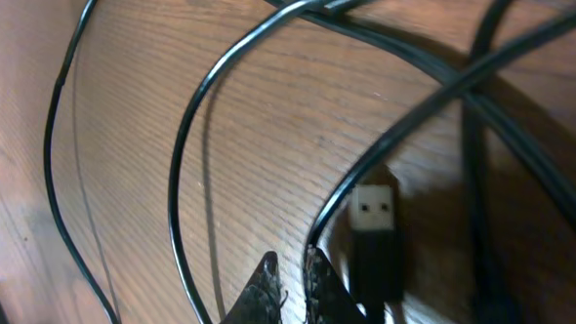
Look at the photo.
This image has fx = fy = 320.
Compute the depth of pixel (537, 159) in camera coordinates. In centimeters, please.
roughly 7.4 centimeters
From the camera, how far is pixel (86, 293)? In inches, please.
roughly 9.1 inches
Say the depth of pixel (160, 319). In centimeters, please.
roughly 17.2 centimeters
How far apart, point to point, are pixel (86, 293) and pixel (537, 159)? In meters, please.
roughly 0.280 meters
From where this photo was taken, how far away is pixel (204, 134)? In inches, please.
roughly 5.7 inches
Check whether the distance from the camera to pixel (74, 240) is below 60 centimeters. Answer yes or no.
yes
